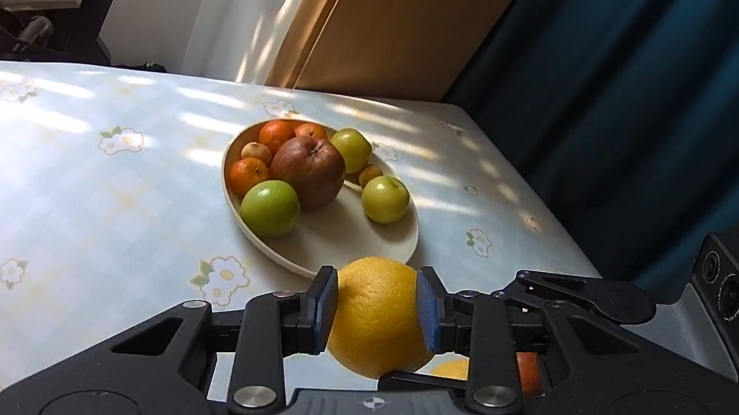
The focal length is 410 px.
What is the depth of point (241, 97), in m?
0.462
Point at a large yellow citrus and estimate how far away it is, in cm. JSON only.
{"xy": [374, 339], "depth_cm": 15.1}
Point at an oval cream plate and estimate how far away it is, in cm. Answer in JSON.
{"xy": [335, 235], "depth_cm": 37.2}
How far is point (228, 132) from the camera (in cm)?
40.4
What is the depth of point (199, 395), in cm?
5.8
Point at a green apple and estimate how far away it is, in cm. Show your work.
Position in the image: (271, 206)
Edges: (239, 213), (299, 204)
Apparent size = sqrt((299 - 239)^2 + (213 - 204)^2) = 61 px
Actual size: about 4.8 cm
Distance from the camera = focal length * actual size / apparent size = 410 * 4.8 / 61 = 32.3 cm
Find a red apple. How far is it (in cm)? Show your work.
Position in the image: (307, 164)
Edges: (285, 141), (335, 197)
Apparent size = sqrt((335 - 285)^2 + (197 - 141)^2) = 75 px
Actual size: about 6.7 cm
Distance from the camera = focal length * actual size / apparent size = 410 * 6.7 / 75 = 36.6 cm
